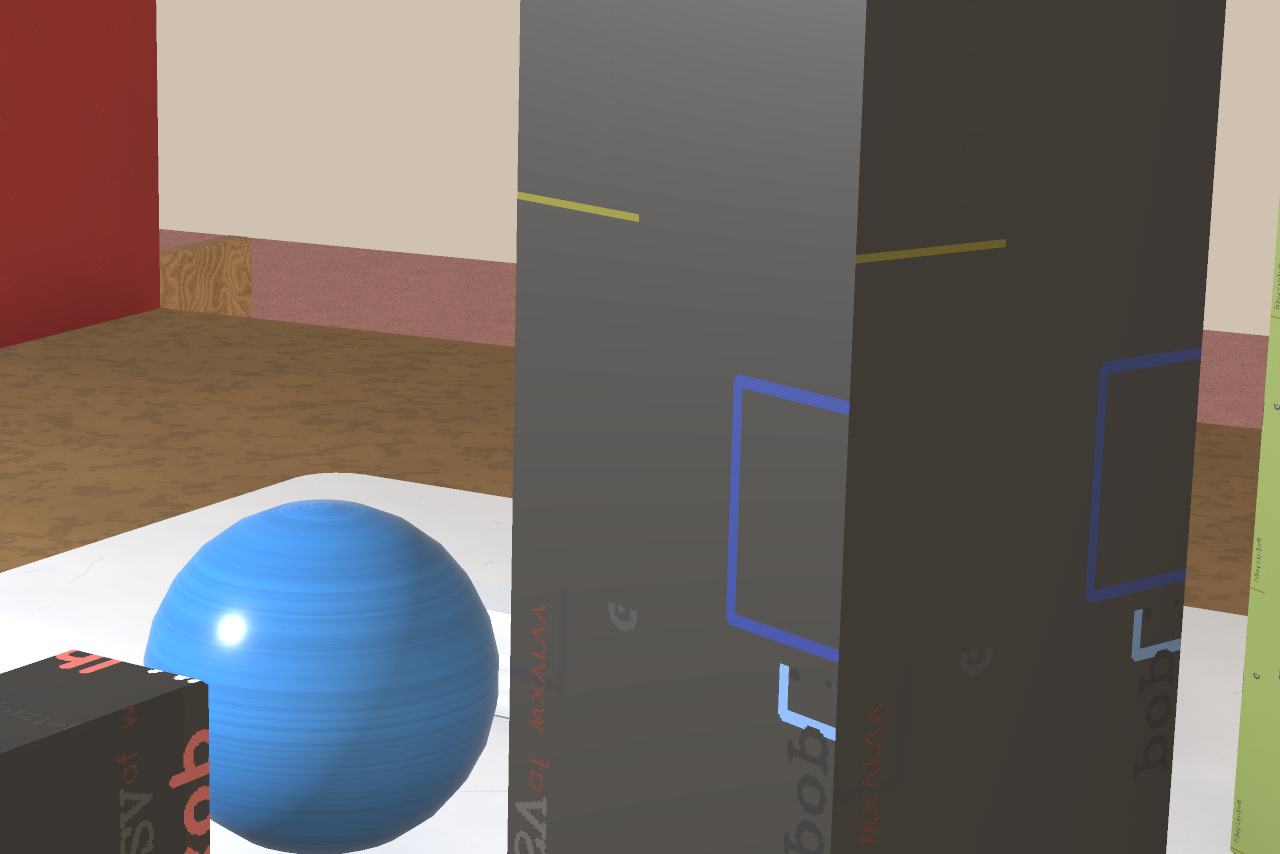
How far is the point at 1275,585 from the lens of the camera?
1.745 feet

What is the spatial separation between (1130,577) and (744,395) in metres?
0.065

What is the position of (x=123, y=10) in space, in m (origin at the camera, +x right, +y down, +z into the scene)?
(-0.215, -0.173, 1.119)

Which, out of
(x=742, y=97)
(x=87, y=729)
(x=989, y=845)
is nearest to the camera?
(x=742, y=97)

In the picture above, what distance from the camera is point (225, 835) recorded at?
21.55 inches

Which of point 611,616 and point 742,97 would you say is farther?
point 611,616

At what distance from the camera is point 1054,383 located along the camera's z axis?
0.352 metres

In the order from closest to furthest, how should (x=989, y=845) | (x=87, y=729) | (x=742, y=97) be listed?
1. (x=742, y=97)
2. (x=989, y=845)
3. (x=87, y=729)

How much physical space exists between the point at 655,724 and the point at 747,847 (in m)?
0.022

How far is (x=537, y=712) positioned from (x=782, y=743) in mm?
52

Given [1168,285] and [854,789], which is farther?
[1168,285]

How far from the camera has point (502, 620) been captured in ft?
2.030

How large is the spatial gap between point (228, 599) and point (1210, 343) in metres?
4.498

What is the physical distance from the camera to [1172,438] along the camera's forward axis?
0.370 metres

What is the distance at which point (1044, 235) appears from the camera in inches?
13.62

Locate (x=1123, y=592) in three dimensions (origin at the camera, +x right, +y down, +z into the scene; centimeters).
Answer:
(6.6, 2.3, 37.0)

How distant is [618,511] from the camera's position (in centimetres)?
36.6

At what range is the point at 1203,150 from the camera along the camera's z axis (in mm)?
363

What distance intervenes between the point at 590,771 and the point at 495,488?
18.67 inches

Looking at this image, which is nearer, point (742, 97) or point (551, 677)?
point (742, 97)

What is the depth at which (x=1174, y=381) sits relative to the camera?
36.8 centimetres

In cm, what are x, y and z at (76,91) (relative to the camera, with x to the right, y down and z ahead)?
(-22.9, -13.6, 109.6)

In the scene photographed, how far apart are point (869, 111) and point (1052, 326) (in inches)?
1.80
